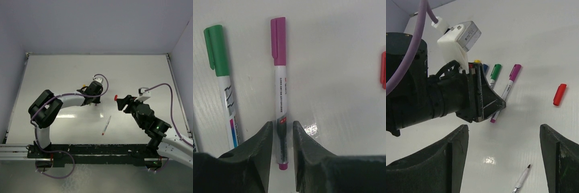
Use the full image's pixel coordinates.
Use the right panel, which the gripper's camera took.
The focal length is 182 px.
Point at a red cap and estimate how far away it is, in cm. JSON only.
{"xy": [560, 95], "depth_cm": 33.1}
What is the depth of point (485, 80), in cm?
31.1
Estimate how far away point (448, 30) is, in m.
0.274
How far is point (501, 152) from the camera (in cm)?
35.4
